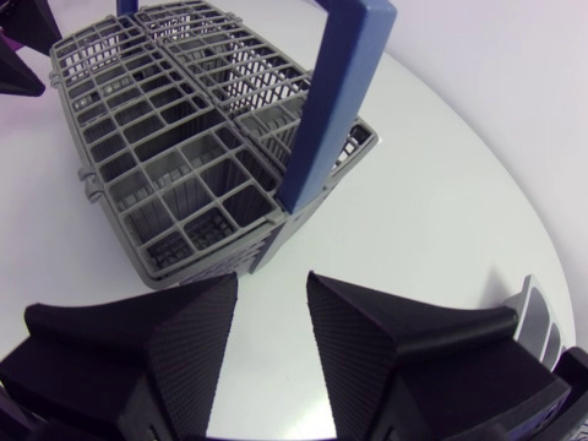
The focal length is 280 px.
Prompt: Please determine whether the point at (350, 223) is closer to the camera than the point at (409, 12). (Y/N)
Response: Y

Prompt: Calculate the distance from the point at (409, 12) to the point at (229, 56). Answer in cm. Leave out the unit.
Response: 47.2

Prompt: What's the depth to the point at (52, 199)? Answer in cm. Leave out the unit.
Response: 19.1

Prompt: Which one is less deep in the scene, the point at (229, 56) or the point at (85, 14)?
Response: point at (229, 56)

